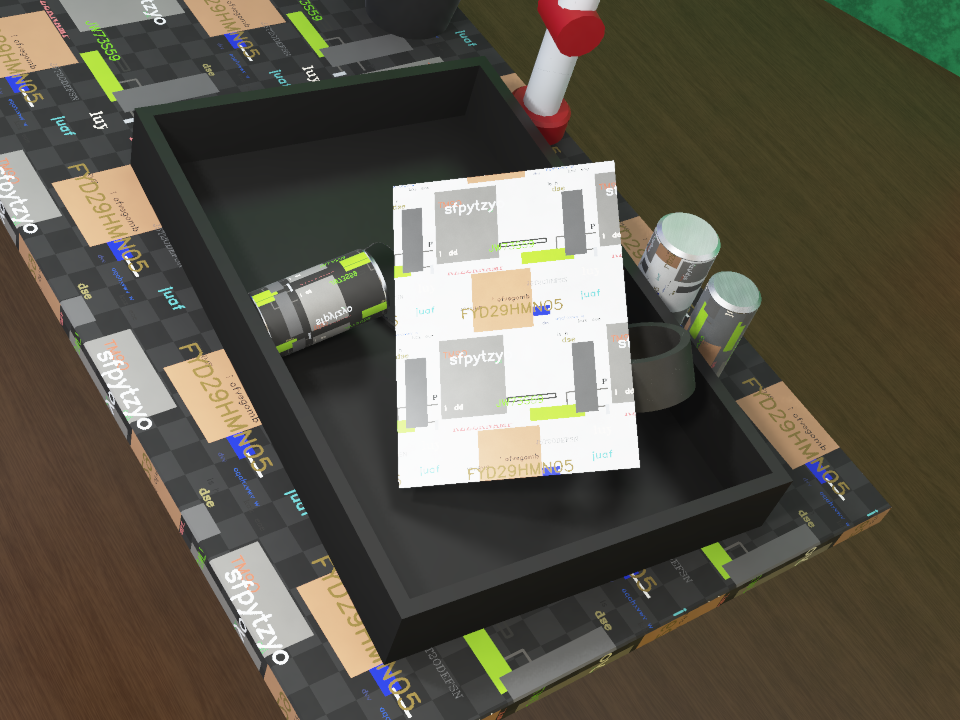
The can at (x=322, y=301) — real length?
~0.12 m
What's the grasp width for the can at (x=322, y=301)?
~0.06 m
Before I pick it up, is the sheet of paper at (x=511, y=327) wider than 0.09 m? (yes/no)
yes
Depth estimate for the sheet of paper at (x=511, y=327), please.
~1.28 m
